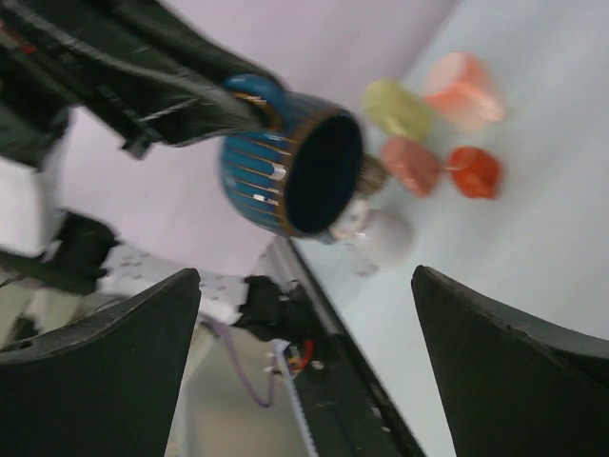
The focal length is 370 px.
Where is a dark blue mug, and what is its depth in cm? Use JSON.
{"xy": [290, 173], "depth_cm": 18.7}
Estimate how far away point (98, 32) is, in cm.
17.4
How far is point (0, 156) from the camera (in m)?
0.309
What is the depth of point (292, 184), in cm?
23.8
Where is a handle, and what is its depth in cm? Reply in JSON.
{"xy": [254, 89], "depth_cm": 17.5}
